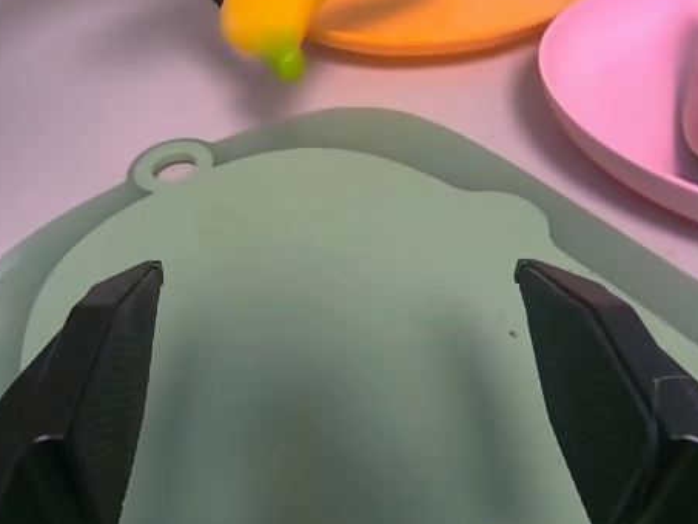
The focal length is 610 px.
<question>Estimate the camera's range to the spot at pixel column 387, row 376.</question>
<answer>18.1 cm.</answer>
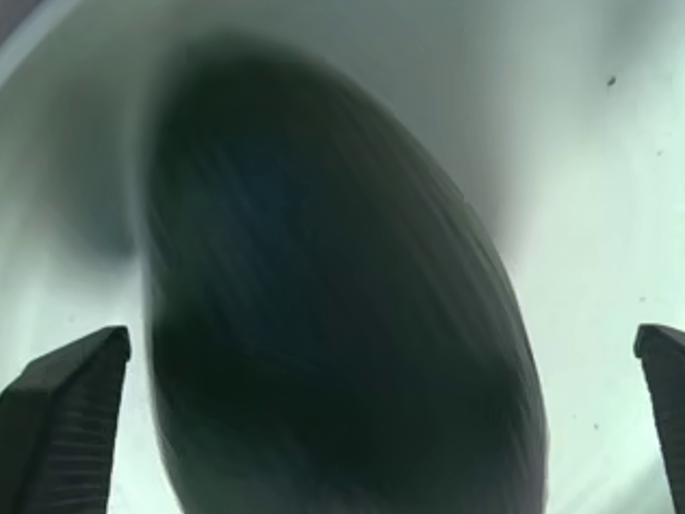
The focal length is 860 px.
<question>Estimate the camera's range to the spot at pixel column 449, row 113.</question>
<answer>14.6 cm.</answer>
